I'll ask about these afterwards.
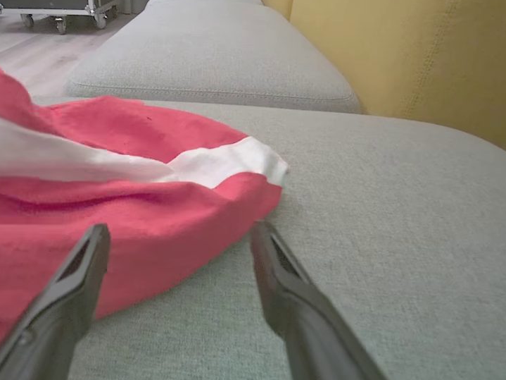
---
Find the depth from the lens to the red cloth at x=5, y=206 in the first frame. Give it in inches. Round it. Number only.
6

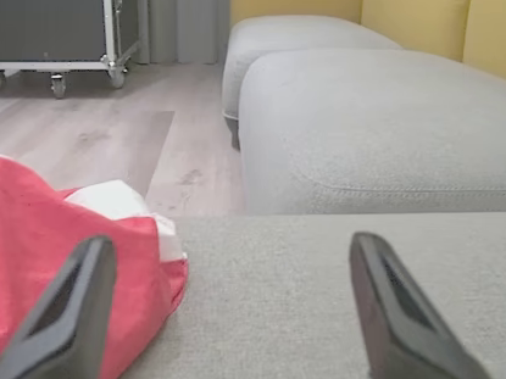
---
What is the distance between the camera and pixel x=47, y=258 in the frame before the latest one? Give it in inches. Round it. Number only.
5

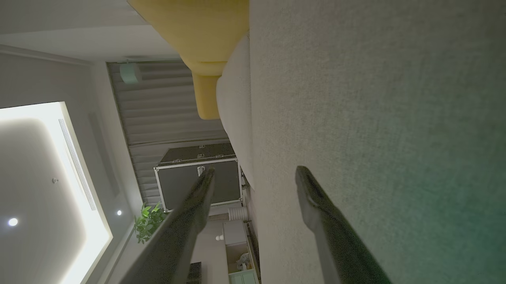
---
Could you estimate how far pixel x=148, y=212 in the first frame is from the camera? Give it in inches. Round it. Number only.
7

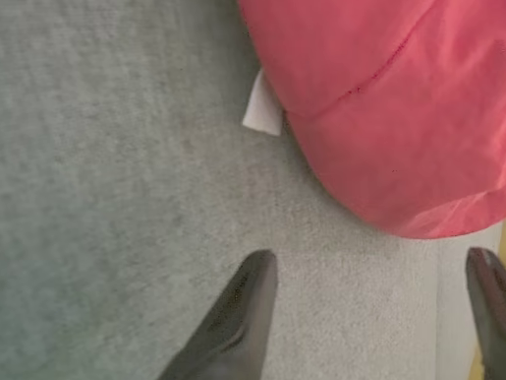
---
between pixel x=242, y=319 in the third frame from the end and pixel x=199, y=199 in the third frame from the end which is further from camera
pixel x=199, y=199 in the third frame from the end

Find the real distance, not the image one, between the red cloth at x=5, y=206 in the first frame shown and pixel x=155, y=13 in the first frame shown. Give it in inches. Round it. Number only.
43

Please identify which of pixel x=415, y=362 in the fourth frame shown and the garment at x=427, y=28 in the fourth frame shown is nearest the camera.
garment at x=427, y=28 in the fourth frame shown

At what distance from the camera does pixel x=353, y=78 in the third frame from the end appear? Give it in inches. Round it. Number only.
45

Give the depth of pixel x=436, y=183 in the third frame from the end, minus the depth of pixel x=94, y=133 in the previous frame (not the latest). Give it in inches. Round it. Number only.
-95

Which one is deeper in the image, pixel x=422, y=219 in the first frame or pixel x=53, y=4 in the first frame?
pixel x=53, y=4 in the first frame

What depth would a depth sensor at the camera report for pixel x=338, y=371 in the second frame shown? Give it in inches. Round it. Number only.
11

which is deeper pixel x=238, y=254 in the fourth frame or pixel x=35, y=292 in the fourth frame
pixel x=238, y=254 in the fourth frame

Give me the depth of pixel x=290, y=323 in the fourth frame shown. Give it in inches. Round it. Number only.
6

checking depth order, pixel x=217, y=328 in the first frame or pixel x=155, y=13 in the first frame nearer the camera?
pixel x=217, y=328 in the first frame

